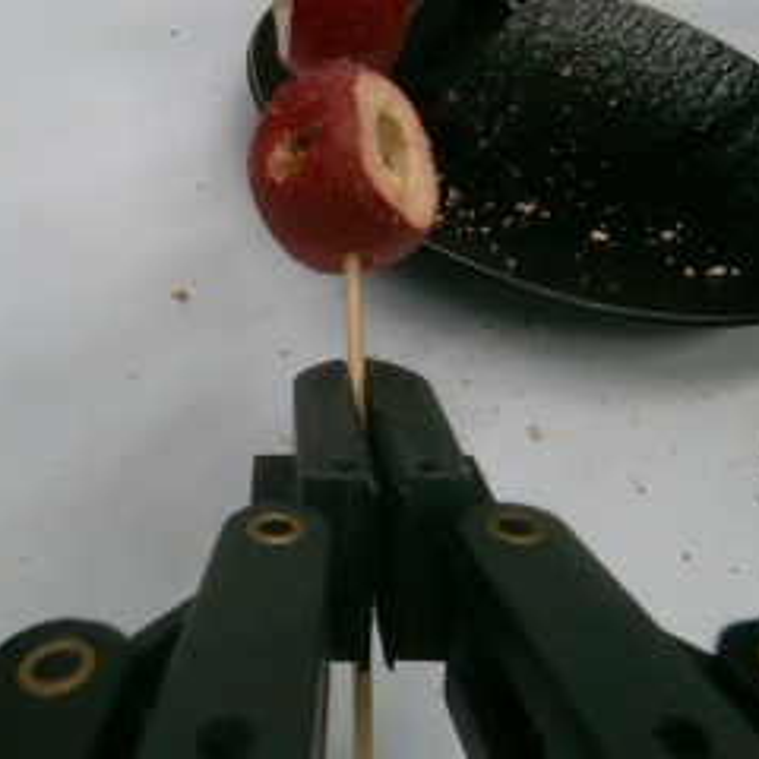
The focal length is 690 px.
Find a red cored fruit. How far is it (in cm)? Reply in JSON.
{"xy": [343, 175], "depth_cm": 8.6}
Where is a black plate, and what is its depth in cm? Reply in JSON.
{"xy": [659, 194], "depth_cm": 22.5}
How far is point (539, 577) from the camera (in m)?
0.063
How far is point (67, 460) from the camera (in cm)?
14.8
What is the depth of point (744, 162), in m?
0.239
